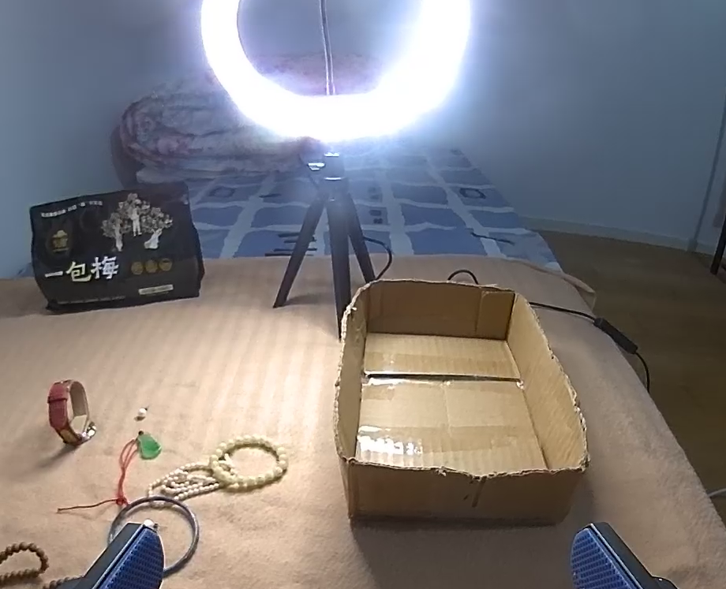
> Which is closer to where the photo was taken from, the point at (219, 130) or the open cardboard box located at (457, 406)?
open cardboard box located at (457, 406)
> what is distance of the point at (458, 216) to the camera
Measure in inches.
37.7
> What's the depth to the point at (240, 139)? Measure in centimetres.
121.0
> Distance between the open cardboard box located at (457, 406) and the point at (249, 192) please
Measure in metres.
0.823
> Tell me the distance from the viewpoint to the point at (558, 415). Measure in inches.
14.0
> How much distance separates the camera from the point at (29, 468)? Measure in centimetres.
34.1
